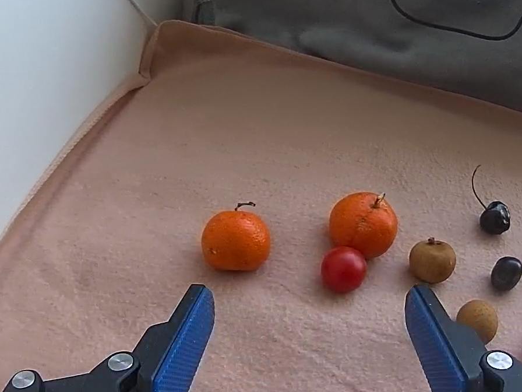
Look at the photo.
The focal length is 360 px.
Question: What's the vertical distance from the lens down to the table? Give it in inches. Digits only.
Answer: 6.7

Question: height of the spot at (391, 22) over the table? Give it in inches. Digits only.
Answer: 2.9

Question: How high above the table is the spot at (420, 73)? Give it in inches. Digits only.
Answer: 1.3

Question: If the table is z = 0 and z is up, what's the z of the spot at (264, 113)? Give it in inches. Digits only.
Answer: 0.0

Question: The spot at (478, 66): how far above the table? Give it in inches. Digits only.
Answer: 2.4

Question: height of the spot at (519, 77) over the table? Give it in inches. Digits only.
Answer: 2.7

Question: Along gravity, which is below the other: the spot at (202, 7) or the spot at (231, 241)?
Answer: spot at (231, 241)

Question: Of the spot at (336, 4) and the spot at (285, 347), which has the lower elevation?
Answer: spot at (285, 347)

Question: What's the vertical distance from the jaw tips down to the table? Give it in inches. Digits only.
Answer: 2.1

